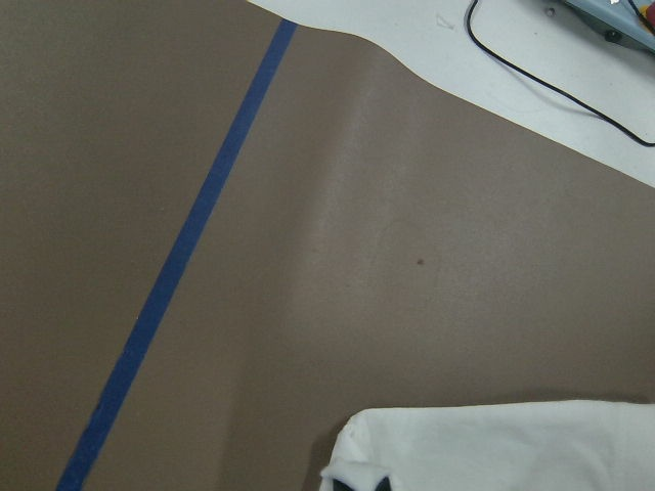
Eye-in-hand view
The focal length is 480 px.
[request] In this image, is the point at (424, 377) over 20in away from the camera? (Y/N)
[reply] N
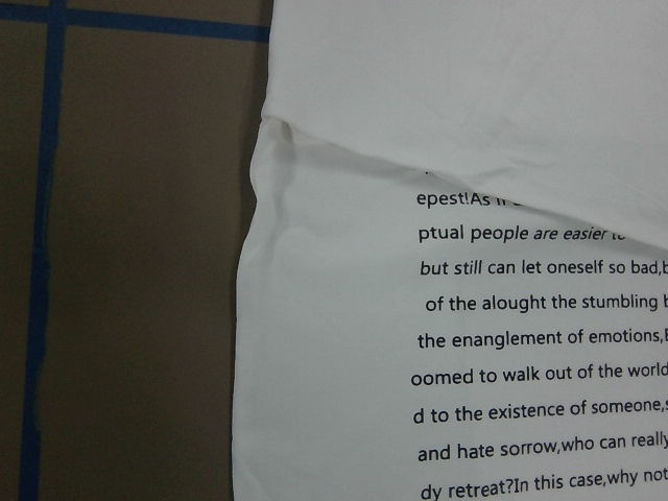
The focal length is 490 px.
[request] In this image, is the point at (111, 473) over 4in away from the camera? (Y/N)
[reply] Y
